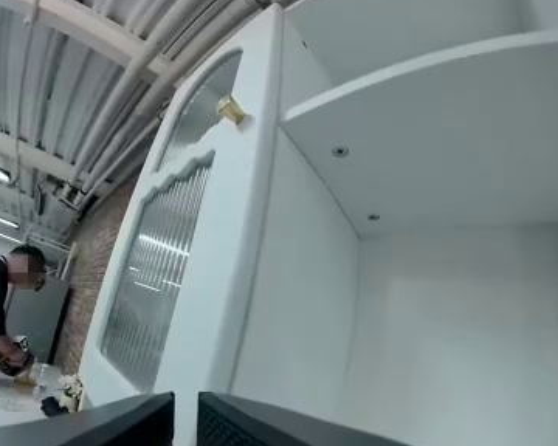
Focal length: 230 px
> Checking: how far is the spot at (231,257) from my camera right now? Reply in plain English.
The camera is separated from the spot at (231,257) by 0.145 meters.
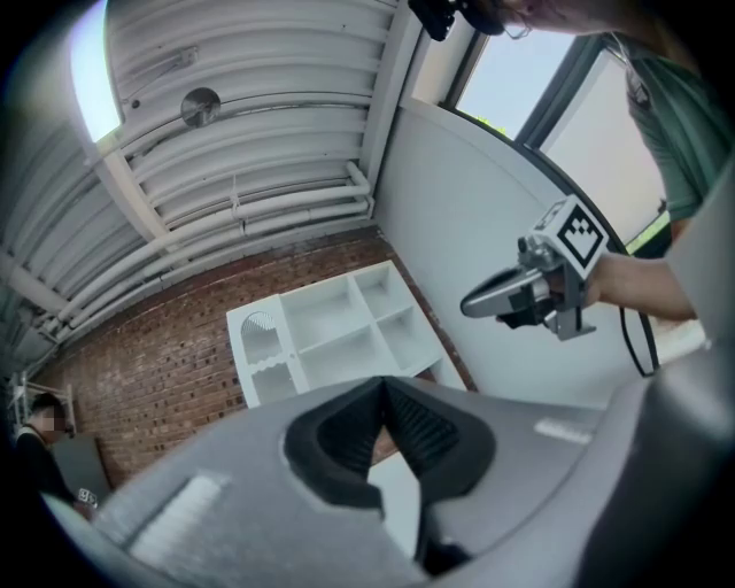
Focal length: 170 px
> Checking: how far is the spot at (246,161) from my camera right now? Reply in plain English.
The camera is separated from the spot at (246,161) by 0.899 meters.
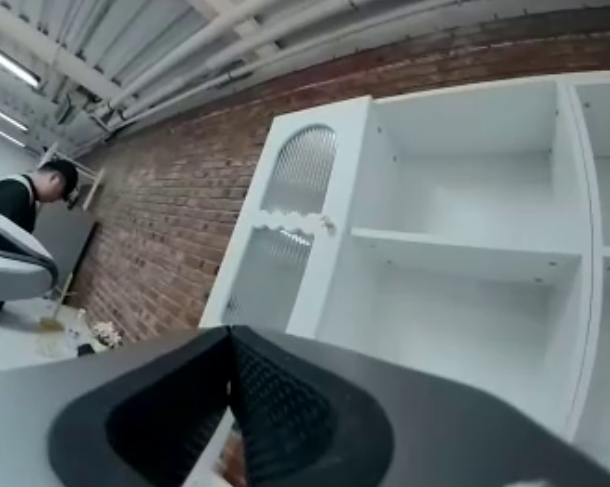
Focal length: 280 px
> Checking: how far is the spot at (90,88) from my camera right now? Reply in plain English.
The camera is separated from the spot at (90,88) by 2.113 meters.
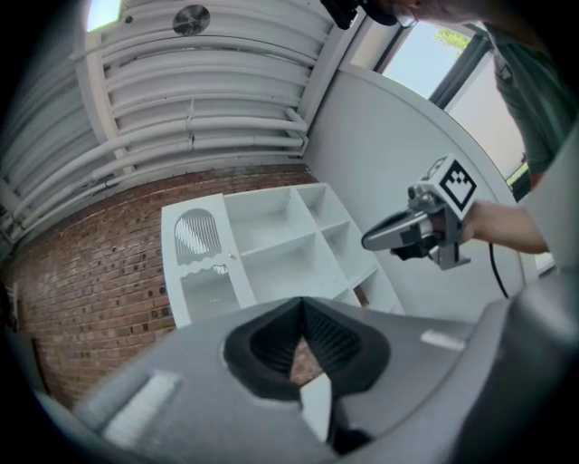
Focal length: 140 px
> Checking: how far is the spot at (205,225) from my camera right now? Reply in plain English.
The camera is separated from the spot at (205,225) by 0.535 meters.
